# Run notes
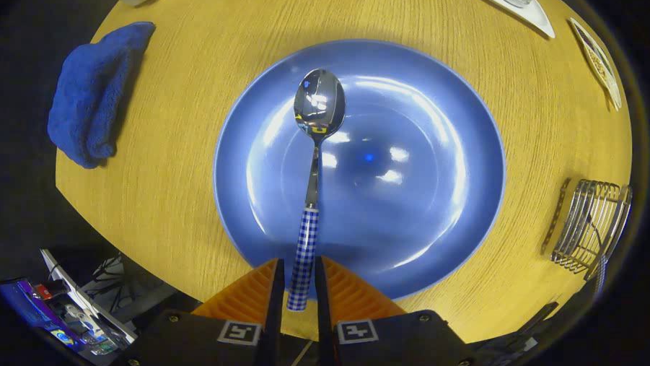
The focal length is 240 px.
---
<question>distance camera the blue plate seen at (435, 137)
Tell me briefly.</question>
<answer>0.157 m, roughly.</answer>
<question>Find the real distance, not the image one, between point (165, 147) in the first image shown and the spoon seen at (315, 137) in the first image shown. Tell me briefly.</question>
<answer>Straight line: 0.154 m.</answer>
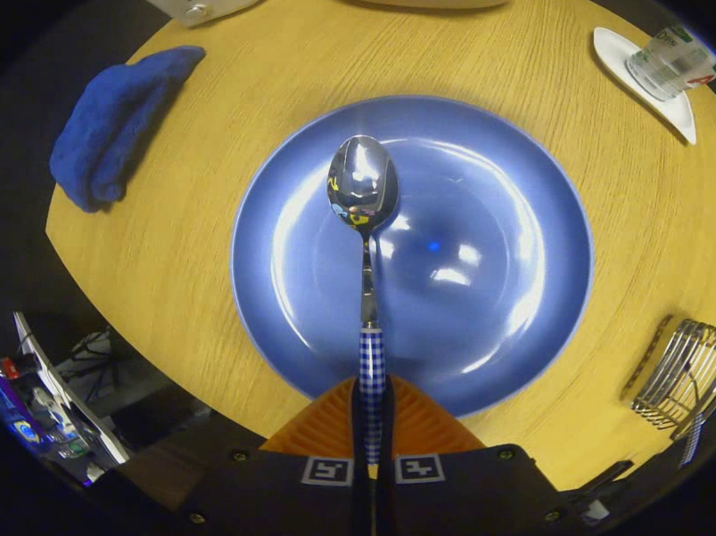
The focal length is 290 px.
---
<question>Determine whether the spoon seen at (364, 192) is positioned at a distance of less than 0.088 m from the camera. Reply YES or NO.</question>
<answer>NO</answer>
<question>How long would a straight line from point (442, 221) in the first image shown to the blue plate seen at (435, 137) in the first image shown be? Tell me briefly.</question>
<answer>I'd say 0.071 m.</answer>
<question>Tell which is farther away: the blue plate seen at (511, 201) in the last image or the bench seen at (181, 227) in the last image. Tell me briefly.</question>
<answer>The bench.</answer>
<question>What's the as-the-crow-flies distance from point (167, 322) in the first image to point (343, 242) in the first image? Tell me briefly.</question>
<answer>Estimated: 0.133 m.</answer>
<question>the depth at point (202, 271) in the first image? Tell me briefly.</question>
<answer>Maybe 0.202 m.</answer>
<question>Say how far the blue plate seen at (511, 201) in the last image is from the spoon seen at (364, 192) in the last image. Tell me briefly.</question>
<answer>Approximately 0.086 m.</answer>
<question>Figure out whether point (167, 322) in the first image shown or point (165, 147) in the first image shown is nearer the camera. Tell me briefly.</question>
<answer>Point (167, 322) in the first image shown, I think.</answer>
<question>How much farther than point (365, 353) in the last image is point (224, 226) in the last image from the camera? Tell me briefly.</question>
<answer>Estimated 0.064 m.</answer>
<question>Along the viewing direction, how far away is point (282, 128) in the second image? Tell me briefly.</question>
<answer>0.182 m from the camera.</answer>
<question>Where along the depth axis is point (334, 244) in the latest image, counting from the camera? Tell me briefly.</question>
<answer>Estimated at 0.171 m.</answer>
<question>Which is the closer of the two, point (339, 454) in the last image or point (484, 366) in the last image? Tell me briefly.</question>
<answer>Going with point (339, 454) in the last image.</answer>
